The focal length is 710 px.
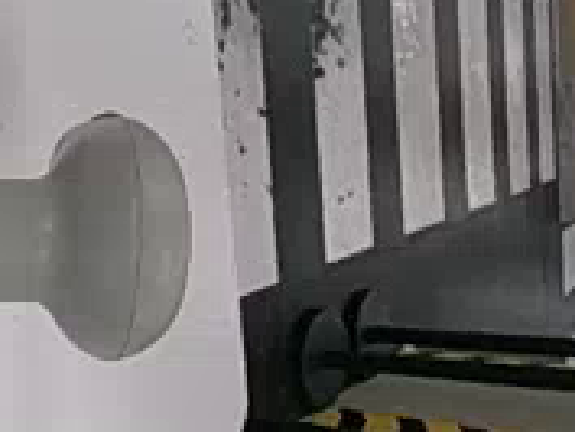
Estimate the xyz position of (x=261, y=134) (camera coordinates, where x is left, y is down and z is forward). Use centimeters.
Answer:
(8.3, -23.5, 207.6)

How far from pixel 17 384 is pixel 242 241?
1.61 m

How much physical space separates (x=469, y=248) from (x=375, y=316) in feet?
4.40

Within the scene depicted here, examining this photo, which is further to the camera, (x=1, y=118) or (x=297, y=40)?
(x=297, y=40)

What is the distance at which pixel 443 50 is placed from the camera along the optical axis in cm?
356.9

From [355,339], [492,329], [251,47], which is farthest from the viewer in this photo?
[492,329]

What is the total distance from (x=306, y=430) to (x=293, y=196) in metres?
0.93

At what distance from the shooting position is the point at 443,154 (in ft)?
11.66

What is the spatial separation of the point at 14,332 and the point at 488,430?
2.00 meters

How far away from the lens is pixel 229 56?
193.0cm

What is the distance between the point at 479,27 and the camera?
414.3 cm

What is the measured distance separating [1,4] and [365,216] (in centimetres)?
242.5

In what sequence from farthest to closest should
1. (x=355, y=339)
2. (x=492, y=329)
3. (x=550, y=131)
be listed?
(x=550, y=131)
(x=492, y=329)
(x=355, y=339)

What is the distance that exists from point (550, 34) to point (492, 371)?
450.5 centimetres

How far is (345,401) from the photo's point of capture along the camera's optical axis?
2425 millimetres

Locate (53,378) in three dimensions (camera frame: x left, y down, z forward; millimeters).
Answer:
(133, 93, 384)

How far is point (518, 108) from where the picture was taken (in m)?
4.90

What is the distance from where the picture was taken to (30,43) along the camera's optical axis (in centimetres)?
37.4

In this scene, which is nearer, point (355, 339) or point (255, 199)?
point (255, 199)

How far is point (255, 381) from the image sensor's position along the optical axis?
203.7 cm

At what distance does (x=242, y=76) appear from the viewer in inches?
78.54

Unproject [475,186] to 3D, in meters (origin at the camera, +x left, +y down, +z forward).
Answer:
(-0.979, -0.154, 4.034)

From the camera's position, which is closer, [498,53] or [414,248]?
[414,248]
